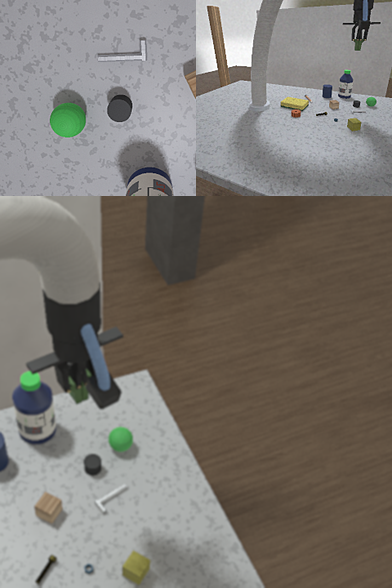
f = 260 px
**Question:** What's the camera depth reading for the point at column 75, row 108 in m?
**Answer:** Approximately 0.318 m

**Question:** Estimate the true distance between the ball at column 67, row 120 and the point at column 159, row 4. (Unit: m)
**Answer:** Approximately 0.173 m

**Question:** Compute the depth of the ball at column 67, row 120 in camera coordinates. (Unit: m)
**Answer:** Approximately 0.308 m

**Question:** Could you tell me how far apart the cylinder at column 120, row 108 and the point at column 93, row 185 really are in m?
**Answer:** Approximately 0.132 m

